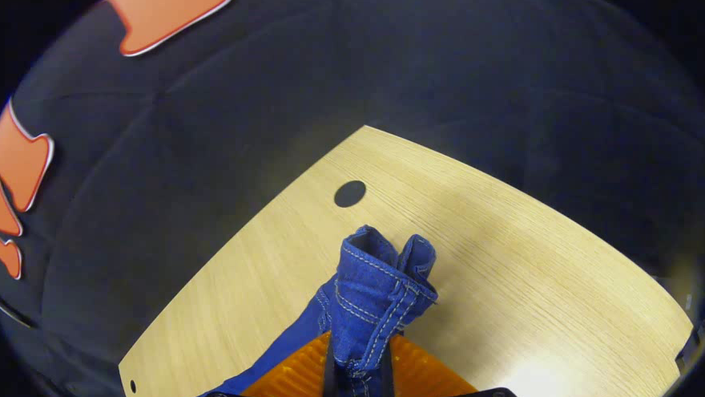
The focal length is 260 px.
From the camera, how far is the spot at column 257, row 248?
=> It's roughly 382 mm from the lens.
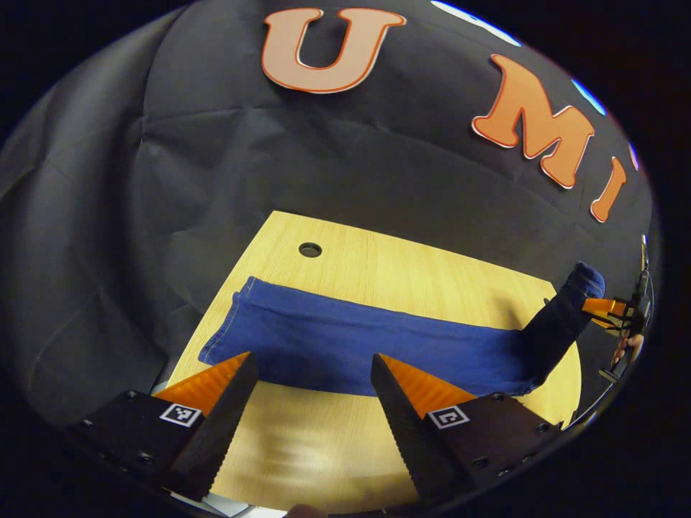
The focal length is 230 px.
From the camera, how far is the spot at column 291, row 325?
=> It's roughly 338 mm from the lens.
